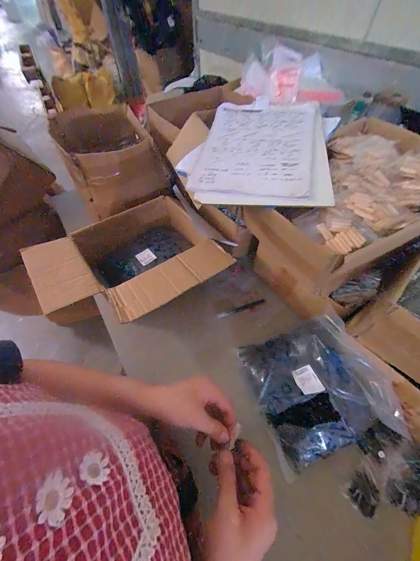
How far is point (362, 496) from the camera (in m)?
0.349
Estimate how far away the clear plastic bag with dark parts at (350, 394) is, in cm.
40.8
